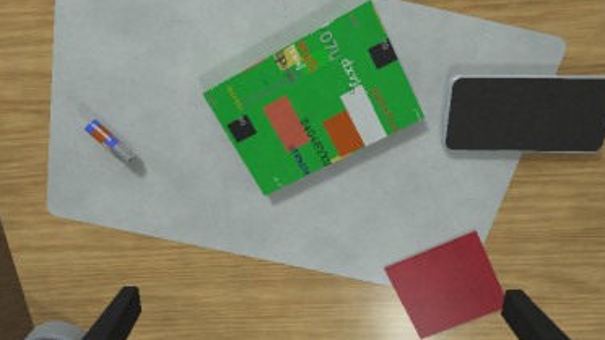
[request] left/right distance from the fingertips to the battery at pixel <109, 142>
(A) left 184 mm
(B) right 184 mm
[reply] A
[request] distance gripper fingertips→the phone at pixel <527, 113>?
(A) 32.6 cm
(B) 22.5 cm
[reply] A
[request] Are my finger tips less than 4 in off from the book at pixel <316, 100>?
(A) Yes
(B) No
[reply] B
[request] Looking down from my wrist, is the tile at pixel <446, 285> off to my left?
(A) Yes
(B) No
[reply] B
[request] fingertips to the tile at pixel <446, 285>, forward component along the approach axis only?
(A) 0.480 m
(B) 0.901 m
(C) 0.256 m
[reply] C
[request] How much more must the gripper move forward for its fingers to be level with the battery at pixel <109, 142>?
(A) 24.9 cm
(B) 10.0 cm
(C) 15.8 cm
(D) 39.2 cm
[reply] A
